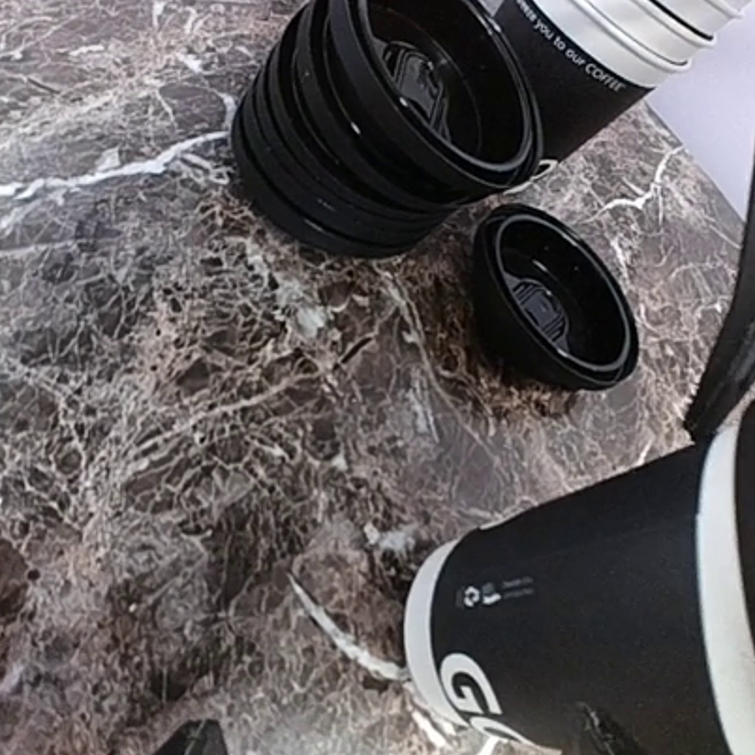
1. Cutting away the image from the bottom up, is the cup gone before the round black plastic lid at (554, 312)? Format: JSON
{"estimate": "yes"}
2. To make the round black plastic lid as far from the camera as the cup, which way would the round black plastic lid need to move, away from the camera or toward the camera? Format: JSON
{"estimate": "toward the camera"}
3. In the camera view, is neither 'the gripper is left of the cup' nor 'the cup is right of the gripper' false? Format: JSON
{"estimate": "yes"}
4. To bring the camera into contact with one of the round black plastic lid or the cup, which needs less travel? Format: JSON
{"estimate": "the cup"}
